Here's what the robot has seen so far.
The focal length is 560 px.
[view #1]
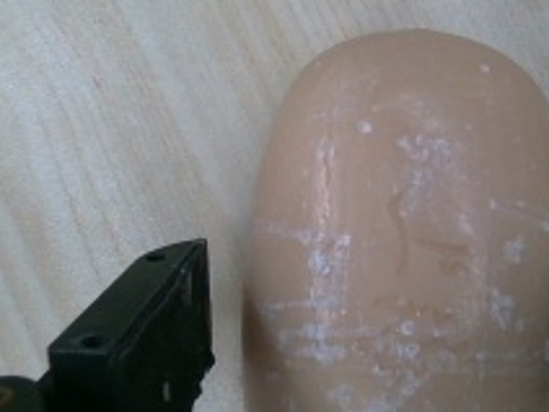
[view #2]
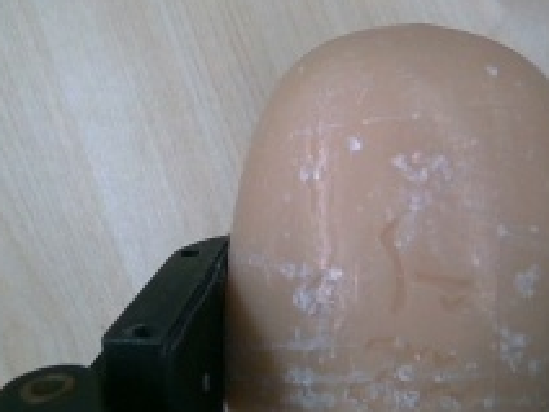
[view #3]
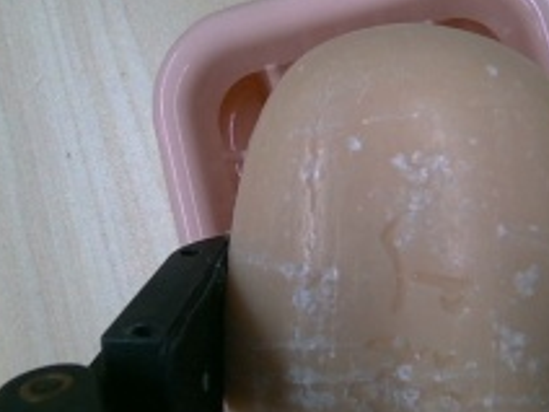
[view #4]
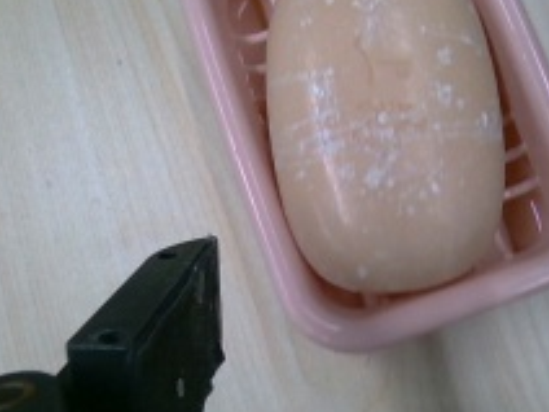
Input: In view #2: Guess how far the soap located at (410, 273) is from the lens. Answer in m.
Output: It's roughly 0.070 meters from the lens.
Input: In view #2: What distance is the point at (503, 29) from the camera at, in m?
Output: Close to 0.153 meters.
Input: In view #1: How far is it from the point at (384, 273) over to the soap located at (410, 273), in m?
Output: About 0.004 meters apart.
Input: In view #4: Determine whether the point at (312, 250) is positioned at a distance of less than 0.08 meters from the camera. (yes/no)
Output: No.
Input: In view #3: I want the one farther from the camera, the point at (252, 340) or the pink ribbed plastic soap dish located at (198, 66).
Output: The pink ribbed plastic soap dish located at (198, 66) is deeper.
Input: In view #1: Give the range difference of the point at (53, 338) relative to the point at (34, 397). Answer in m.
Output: 0.058 meters behind.
